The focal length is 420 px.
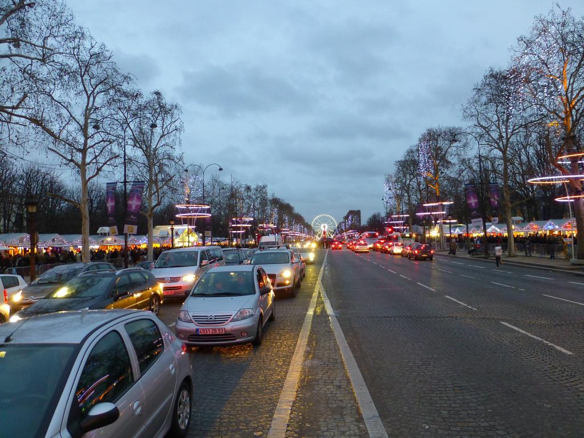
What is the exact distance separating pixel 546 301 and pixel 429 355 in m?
8.05

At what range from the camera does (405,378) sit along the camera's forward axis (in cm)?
610

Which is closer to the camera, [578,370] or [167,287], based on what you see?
[578,370]

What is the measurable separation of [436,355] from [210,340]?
4.02m

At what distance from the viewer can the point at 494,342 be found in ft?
26.7

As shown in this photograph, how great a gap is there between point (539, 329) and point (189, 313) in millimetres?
7390

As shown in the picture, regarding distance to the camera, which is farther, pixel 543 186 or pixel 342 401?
pixel 543 186

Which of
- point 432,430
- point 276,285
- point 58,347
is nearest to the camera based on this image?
point 58,347

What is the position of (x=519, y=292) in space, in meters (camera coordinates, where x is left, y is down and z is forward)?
(-8.39, 2.70, 15.59)

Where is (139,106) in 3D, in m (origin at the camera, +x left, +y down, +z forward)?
(12.39, -9.15, 34.41)

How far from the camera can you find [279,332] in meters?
9.56

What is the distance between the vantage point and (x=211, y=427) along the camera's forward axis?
4625 millimetres

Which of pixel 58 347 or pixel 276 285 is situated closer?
pixel 58 347

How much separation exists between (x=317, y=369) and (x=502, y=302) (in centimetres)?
890

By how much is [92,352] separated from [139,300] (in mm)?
8349

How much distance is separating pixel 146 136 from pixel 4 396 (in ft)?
126

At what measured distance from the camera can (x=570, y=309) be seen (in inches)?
454

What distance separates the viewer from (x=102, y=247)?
4791 centimetres

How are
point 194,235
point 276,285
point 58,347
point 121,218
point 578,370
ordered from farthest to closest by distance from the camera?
point 121,218
point 194,235
point 276,285
point 578,370
point 58,347

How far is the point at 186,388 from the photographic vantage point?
459cm

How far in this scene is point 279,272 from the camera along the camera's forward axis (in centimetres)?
1526

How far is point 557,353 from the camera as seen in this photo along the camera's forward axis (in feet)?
23.7

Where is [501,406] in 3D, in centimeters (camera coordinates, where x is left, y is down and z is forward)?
(-248, 222, 503)
